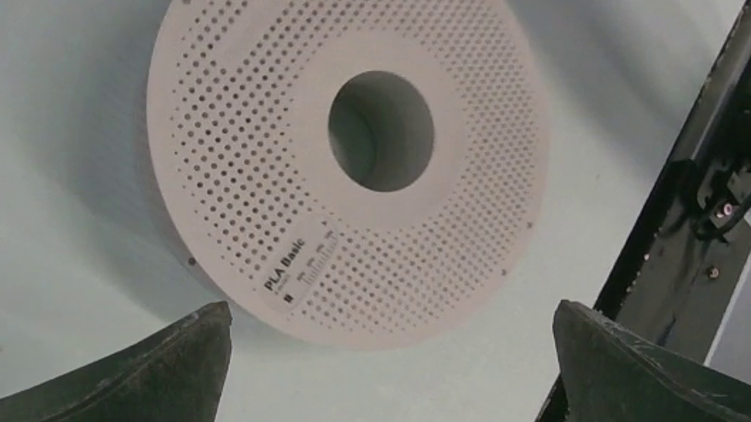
Laterally, the white perforated round spool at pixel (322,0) lies away from the gripper tips by 30 mm left.
Depth-wise, along the approach, the white perforated round spool lies in front of the fingers by 149 mm.
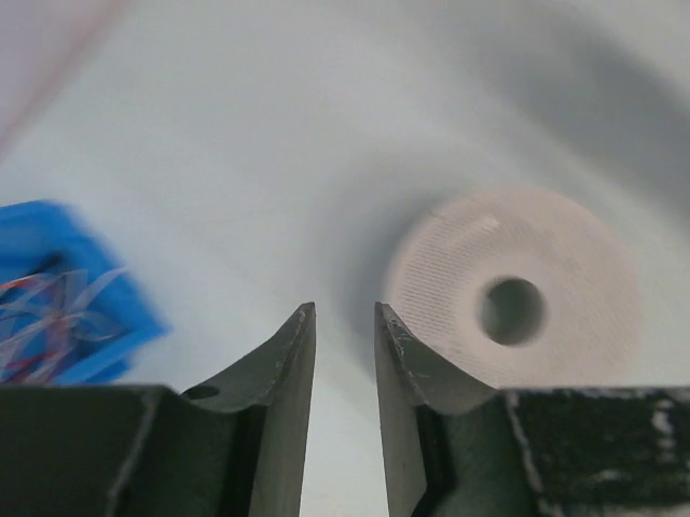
Laterally, the white perforated round spool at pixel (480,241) lies away from the gripper tips by 106 mm right.
Depth-wise, along the approach, the white perforated round spool lies in front of the fingers by 133 mm.
